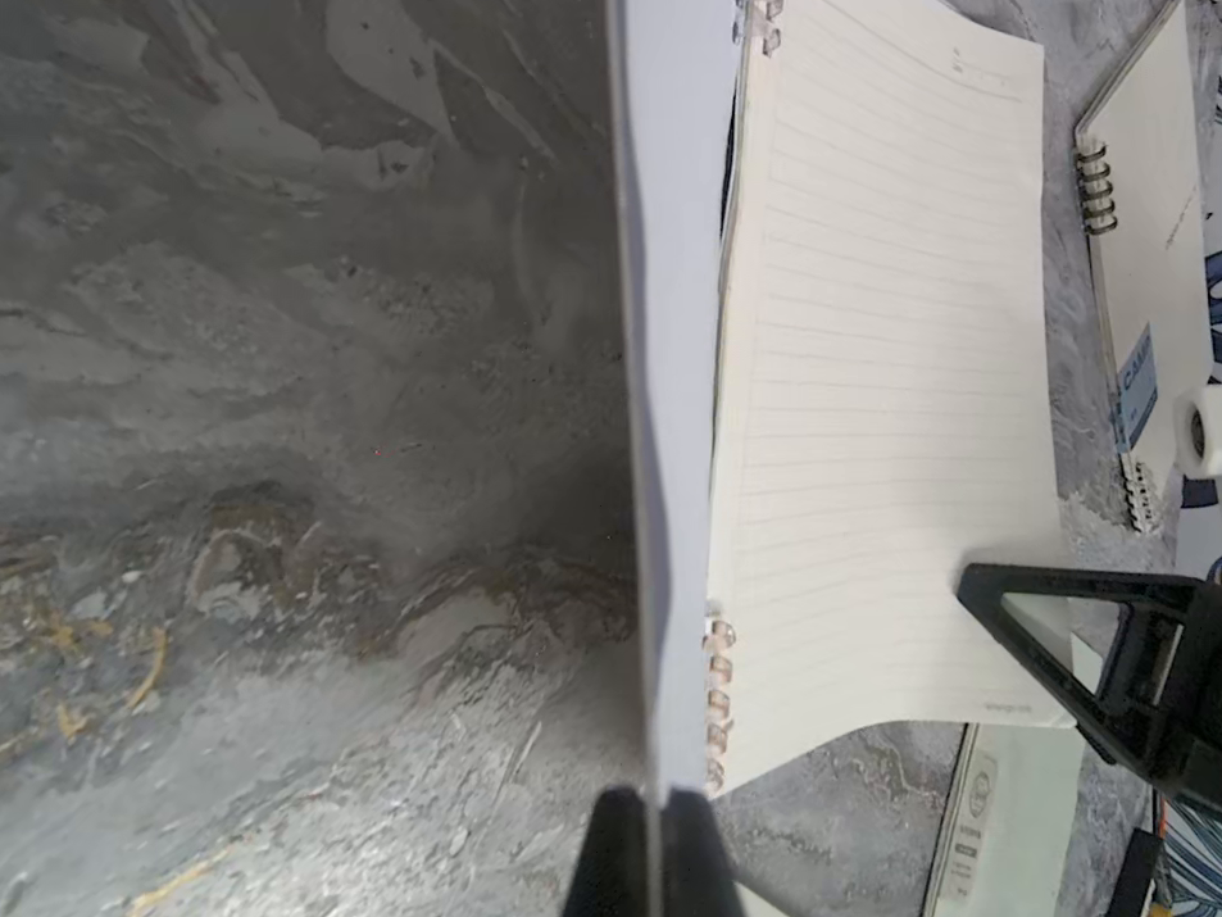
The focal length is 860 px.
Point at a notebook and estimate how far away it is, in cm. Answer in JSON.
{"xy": [1135, 143], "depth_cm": 49.0}
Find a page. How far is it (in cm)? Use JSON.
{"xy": [878, 431], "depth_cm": 32.2}
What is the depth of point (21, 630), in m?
0.140
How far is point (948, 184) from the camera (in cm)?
35.0
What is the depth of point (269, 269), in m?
0.164
